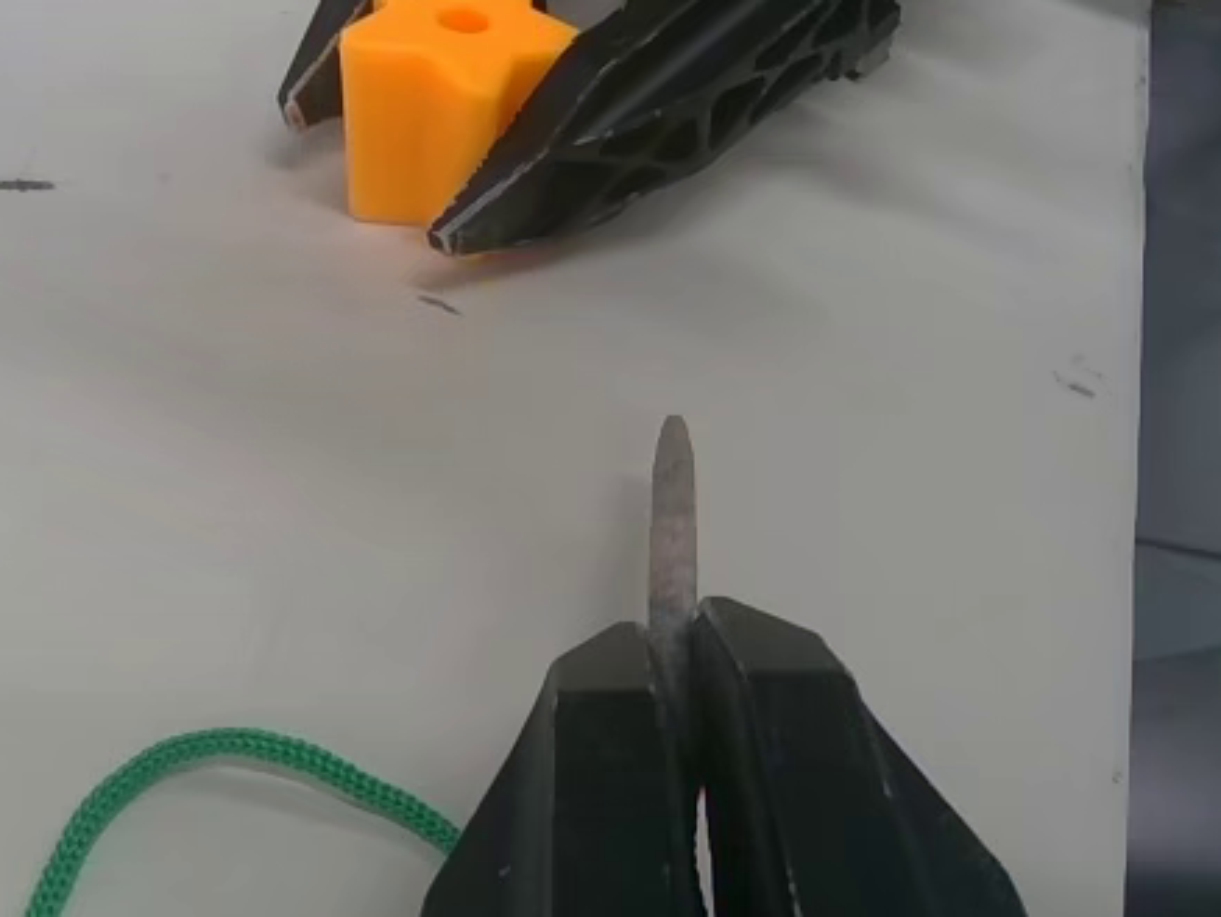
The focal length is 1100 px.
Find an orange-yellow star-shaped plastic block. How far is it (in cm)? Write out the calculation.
Position in the image: (450, 54)
Endpoints: (350, 26), (498, 136)
Apparent size = √((498 - 350)² + (136 - 26)²) = 184 px
Real size ≈ 2.4 cm
Depth = focal length · real size / apparent size = 1100 · 2.4 / 184 = 14.3 cm
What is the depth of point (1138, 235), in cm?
19.2
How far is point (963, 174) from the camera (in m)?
0.193
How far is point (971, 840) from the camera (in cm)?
6.7
